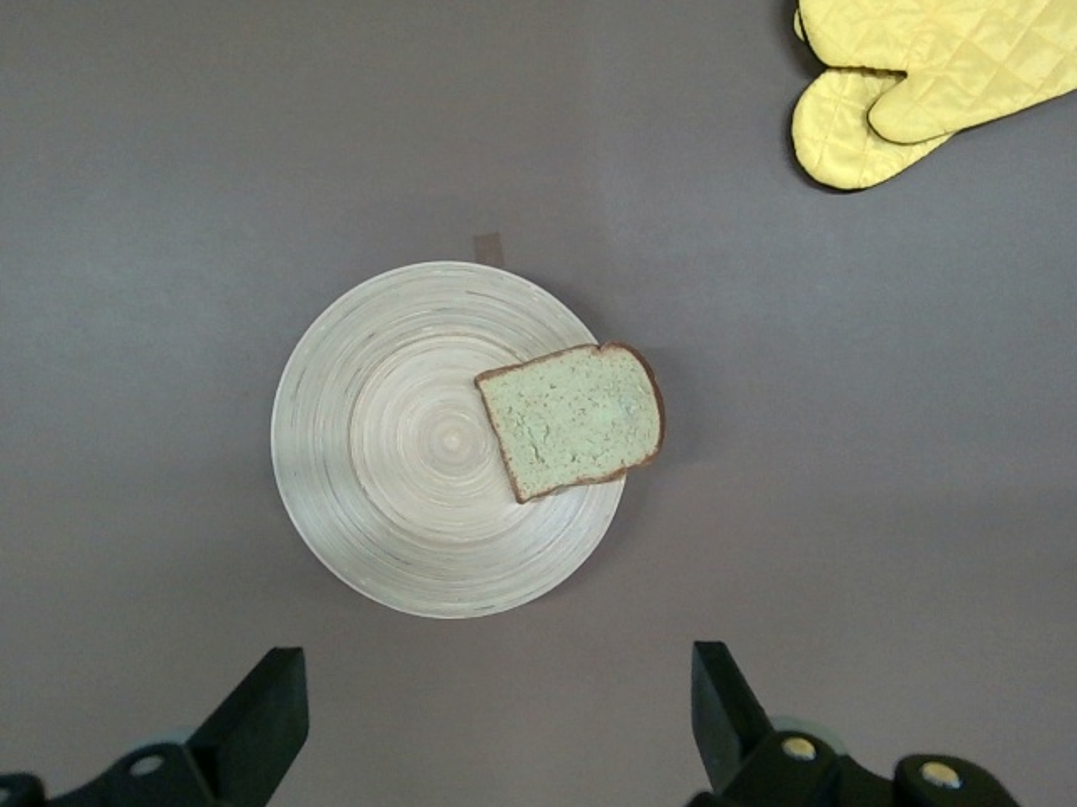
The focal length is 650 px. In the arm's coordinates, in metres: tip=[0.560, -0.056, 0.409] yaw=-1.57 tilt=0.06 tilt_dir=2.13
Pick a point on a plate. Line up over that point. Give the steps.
Plate: pixel (387, 461)
Going straight down, the gripper lands at: (553, 433)
Offset right in the image ≈ -0.149 m
Offset up in the image ≈ -0.029 m
Image right, in the arm's axes = (cos(yaw), sin(yaw)) = (cos(-1.57), sin(-1.57)) = (0.001, -1.000)
Image up, in the arm's axes = (-sin(yaw), cos(yaw)) = (1.000, 0.001)
Move = offset right · image right + offset up · image up = -0.149 · (0.001, -1.000) + (-0.029) · (1.000, 0.001) = (-0.029, 0.149) m
New position = tip + move = (0.560, -0.056) + (-0.029, 0.149) = (0.531, 0.093) m
Distance to move = √((-0.029)² + 0.149²) = 0.152 m
Lined up before moving (within 0.02 m)? 0.152 ≥ 0.02, so no
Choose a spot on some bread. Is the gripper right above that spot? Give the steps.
Bread: pixel (578, 419)
Going straight down, the gripper lands at: (553, 433)
Offset right in the image ≈ 0.020 m
Offset up in the image ≈ 0.012 m
Image right, in the arm's axes = (cos(yaw), sin(yaw)) = (cos(-1.57), sin(-1.57)) = (0.001, -1.000)
Image up, in the arm's axes = (-sin(yaw), cos(yaw)) = (1.000, 0.001)
Move = offset right · image right + offset up · image up = 0.020 · (0.001, -1.000) + 0.012 · (1.000, 0.001) = (0.012, -0.020) m
New position = tip + move = (0.560, -0.056) + (0.012, -0.020) = (0.572, -0.076) m
Distance to move = √(0.012² + (-0.020)²) = 0.023 m
Lined up (within 0.02 m)? 0.023 ≥ 0.02, so no
